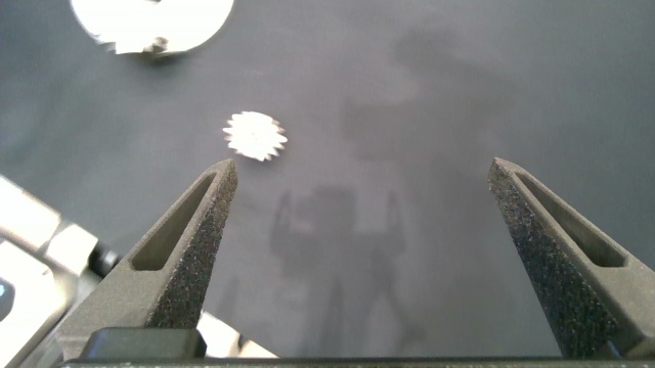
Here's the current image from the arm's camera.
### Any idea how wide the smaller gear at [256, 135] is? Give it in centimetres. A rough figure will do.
6

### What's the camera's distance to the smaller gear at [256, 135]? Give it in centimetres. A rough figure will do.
30

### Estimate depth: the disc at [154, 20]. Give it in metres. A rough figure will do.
0.32

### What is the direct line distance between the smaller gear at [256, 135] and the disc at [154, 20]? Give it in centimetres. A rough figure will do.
16

